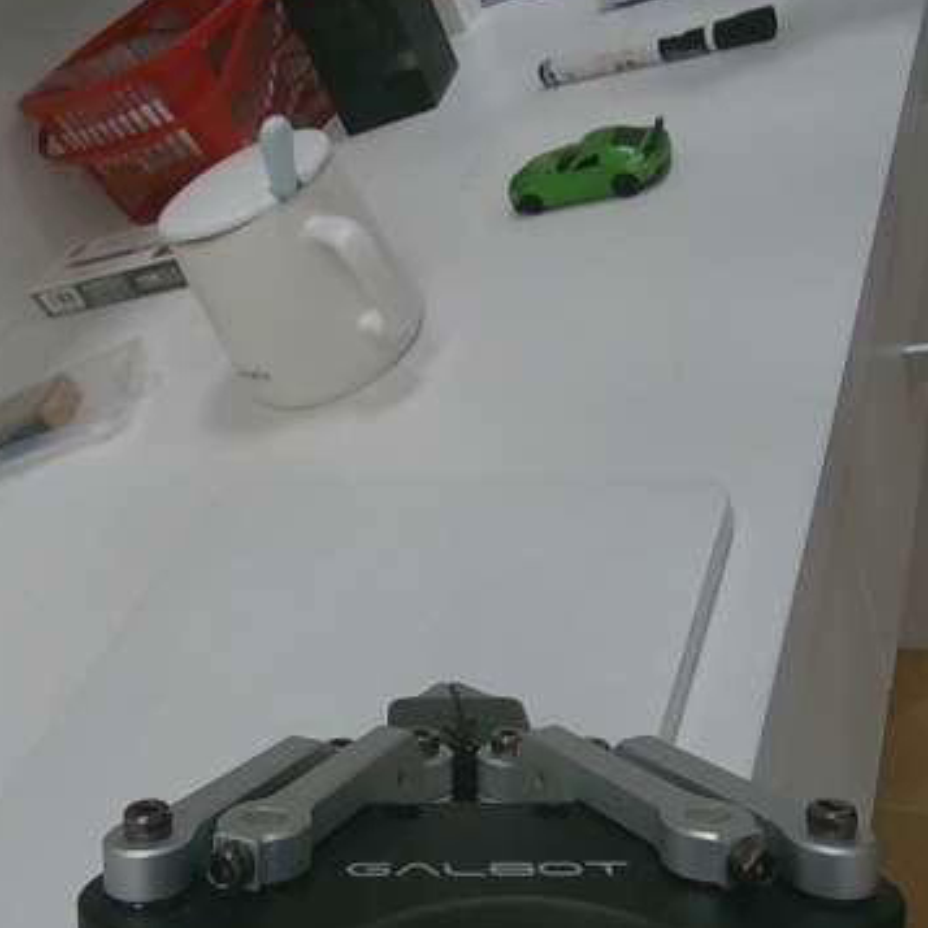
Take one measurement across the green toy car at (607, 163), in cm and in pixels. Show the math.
Actual size ≈ 7.9 cm
Opposite edges: (510, 181), (671, 152)
Size in pixels = √((671 − 510)² + (181 − 152)²) = 164 px
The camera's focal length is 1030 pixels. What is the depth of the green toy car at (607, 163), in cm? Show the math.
Distance = focal length × actual size ÷ size in pixels = 1030 × 7.9 ÷ 164 = 49.6 cm
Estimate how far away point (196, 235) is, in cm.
41.7
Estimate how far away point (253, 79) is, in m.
0.682
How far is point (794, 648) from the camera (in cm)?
27.8
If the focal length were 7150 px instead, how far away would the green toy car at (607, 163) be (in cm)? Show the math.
Distance = focal length × actual size ÷ size in pixels = 7150 × 7.9 ÷ 164 = 344.4 cm
